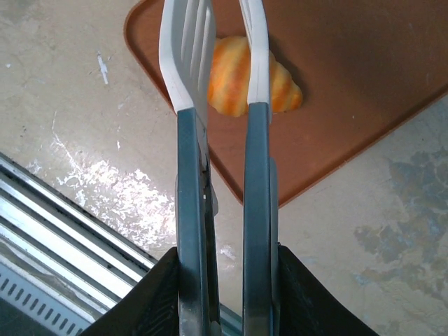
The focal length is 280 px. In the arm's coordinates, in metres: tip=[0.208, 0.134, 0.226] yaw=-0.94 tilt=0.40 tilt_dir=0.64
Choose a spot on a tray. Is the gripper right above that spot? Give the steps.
Tray: pixel (366, 61)
Where the gripper would land: (230, 179)
Offset right in the picture ≈ 0.149 m
Offset up in the picture ≈ 0.128 m
Picture right, in the arm's axes = (cos(yaw), sin(yaw)) = (cos(-0.94), sin(-0.94)) = (0.590, -0.808)
Picture up, in the arm's axes = (-sin(yaw), cos(yaw)) = (0.808, 0.590)
Move = offset right · picture right + offset up · picture up = 0.149 · (0.590, -0.808) + 0.128 · (0.808, 0.590) = (0.191, -0.045) m
New position = tip + move = (0.208, 0.134) + (0.191, -0.045) = (0.399, 0.089) m
Length of the move = √(0.191² + (-0.045)²) = 0.196 m
Lined up (within 0.02 m)? 0.196 ≥ 0.02, so no
